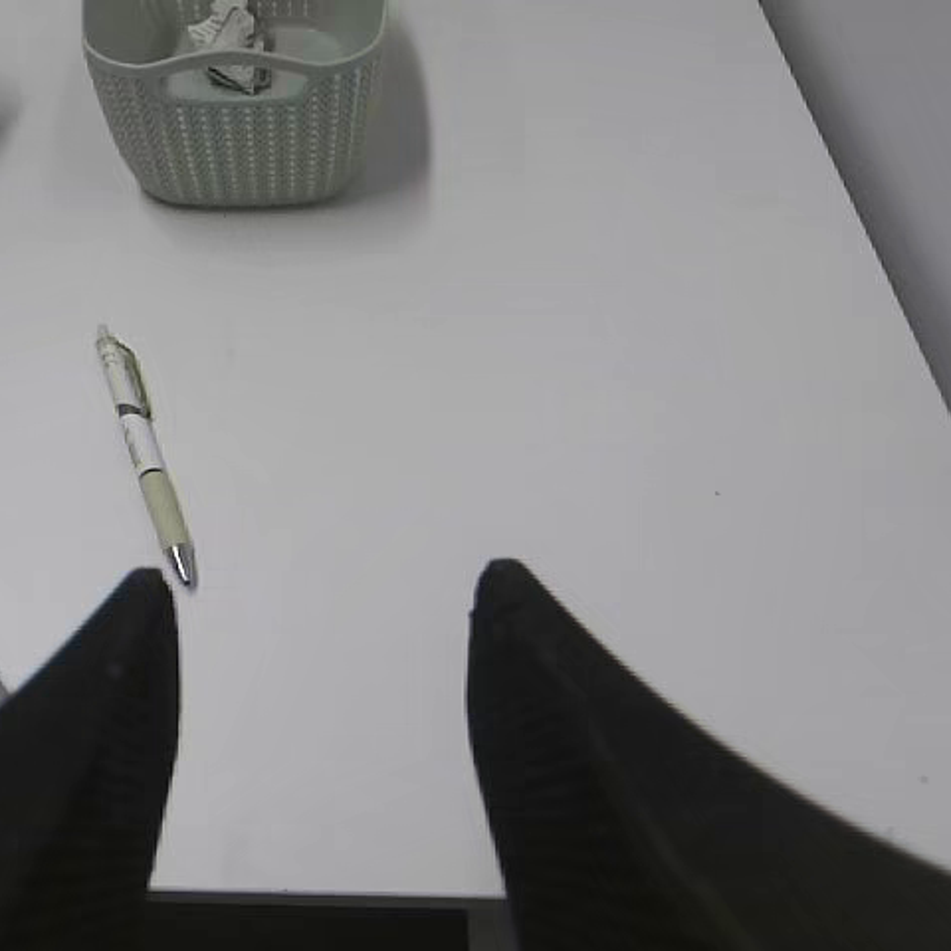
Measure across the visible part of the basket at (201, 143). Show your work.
True span ≈ 13.1 cm
Edge pixels: (102, 103), (371, 103)
Apparent span = 371 − 102 = 269 px
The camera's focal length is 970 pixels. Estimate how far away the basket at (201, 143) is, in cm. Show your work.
Distance = focal length × true span ÷ apparent span = 970 × 13.1 ÷ 269 = 47.2 cm
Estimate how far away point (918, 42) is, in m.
0.506
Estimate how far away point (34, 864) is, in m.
0.065
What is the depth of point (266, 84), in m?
0.579
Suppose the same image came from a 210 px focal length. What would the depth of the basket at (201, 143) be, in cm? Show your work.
Distance = focal length × true span ÷ apparent span = 210 × 13.1 ÷ 269 = 10.2 cm
